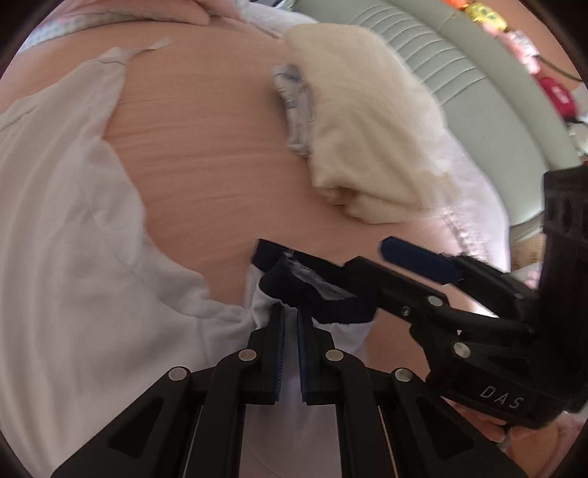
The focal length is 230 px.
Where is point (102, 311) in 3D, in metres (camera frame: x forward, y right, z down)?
(0.077, -0.090, 0.029)

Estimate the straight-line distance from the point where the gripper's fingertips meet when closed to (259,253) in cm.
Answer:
3.8

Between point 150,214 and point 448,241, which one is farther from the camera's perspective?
point 448,241

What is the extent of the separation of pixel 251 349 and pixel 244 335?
0.031 metres

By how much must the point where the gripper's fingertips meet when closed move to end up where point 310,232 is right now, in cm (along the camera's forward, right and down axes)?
(3.8, 1.5, -4.9)

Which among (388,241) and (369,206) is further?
(369,206)

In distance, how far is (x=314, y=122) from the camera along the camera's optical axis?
0.193 m

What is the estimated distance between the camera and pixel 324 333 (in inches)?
3.74

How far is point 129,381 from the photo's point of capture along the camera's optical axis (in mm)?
71

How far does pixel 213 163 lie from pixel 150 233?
0.072 m

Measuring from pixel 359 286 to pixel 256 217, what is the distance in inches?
3.13

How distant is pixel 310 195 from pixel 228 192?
72 millimetres

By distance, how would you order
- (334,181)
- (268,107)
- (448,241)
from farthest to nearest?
(448,241) > (268,107) > (334,181)

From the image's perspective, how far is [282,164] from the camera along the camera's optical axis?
18.5 cm

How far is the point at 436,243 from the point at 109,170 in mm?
380

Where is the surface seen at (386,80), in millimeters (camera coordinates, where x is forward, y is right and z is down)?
(195, 115, -203)

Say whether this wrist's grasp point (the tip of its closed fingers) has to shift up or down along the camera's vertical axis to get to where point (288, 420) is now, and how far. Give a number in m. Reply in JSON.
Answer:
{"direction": "down", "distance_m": 0.060}

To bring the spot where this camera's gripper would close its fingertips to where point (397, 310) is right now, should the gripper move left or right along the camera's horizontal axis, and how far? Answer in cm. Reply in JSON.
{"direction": "right", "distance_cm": 5.7}

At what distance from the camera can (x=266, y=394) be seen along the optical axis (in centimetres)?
6.6

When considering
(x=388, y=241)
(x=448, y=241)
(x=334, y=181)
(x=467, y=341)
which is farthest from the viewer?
(x=448, y=241)

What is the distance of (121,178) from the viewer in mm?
106

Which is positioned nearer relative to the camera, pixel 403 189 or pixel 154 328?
pixel 154 328

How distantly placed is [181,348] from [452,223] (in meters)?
0.434

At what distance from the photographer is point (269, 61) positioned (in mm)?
297

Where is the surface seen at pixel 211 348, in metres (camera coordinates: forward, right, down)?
(0.101, -0.039, 0.048)

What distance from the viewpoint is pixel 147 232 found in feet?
0.351

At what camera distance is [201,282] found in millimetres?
111
